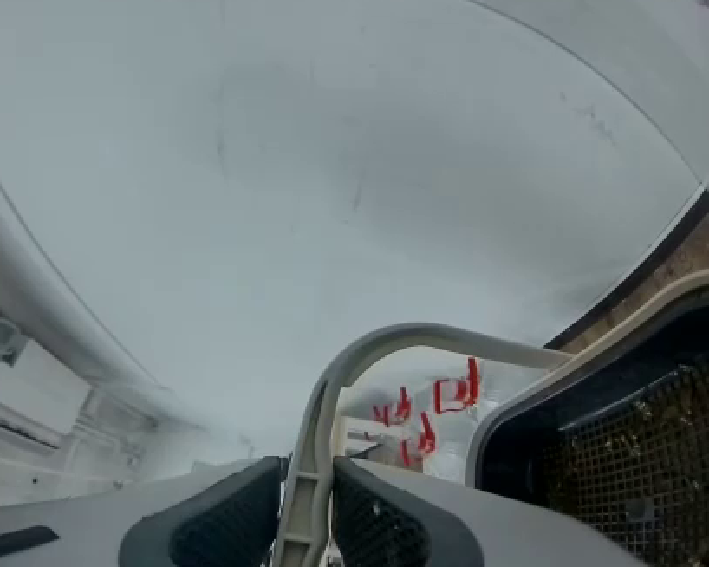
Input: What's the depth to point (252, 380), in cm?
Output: 119.4 cm
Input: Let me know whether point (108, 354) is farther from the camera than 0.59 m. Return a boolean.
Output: true
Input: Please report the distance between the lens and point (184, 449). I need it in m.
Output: 2.263 m
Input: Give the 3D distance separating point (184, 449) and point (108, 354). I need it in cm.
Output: 195.3 cm
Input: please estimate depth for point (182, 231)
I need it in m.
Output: 0.591 m
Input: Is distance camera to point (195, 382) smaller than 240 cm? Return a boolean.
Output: true
